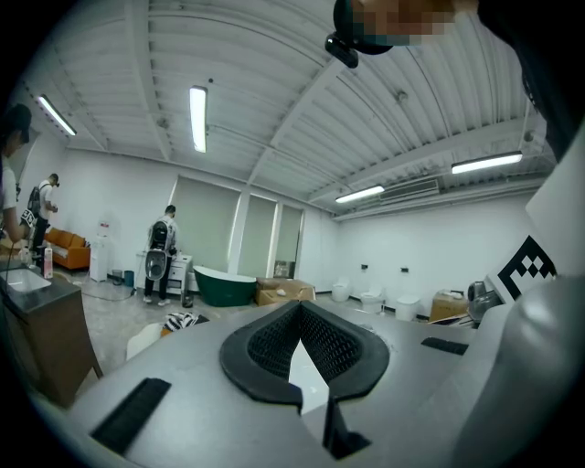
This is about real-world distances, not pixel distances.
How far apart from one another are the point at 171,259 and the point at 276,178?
2577mm

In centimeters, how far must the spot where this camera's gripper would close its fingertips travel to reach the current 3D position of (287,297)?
216.8

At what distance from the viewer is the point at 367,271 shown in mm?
3322

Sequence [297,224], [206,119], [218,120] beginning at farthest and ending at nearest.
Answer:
[297,224], [218,120], [206,119]

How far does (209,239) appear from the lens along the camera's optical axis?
8.746ft

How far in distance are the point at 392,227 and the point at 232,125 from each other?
380.3cm

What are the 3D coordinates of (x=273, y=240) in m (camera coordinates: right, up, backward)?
(-0.503, -0.193, -3.327)

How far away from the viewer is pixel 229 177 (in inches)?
114.63

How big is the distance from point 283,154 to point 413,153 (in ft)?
6.210

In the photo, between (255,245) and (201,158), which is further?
(255,245)

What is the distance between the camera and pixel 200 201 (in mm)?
2616

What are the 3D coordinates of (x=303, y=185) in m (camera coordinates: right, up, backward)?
(0.222, 1.121, -3.123)

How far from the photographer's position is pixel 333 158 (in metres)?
2.099

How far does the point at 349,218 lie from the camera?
4.127 metres

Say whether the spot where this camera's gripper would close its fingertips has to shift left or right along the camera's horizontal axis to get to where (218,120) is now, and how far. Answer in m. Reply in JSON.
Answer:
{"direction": "left", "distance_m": 1.045}

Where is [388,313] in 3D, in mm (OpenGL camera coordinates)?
(2075, -1765, -2438)

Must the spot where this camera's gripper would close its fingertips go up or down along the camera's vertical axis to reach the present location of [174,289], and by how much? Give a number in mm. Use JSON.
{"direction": "down", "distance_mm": 901}

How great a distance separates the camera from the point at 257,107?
4.188ft

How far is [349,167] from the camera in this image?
2.268m

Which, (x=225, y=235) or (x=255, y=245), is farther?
(x=255, y=245)

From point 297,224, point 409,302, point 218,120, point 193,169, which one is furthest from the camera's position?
point 297,224

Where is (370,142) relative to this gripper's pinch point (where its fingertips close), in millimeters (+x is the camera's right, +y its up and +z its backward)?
(1063, 1334, -1484)

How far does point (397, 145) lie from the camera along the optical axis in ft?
4.935

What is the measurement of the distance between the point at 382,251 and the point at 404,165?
2154 mm

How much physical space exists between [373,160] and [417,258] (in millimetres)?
2237

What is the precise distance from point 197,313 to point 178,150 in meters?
2.881
